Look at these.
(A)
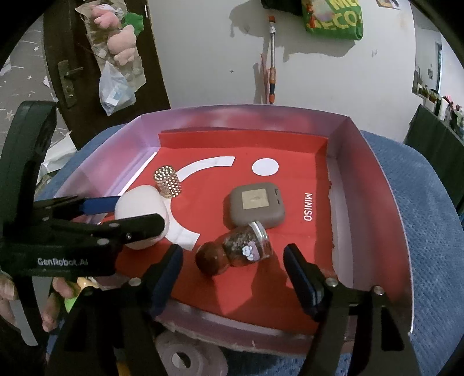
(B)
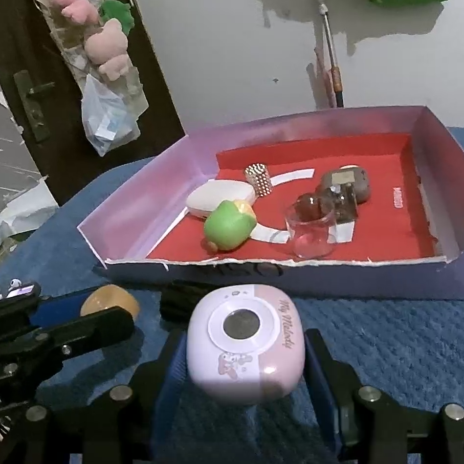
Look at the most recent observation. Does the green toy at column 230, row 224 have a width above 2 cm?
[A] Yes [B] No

[A]

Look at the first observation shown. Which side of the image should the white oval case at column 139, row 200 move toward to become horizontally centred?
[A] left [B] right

[B]

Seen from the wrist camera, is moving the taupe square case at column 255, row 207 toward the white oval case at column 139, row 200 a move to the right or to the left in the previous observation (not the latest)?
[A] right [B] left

[B]

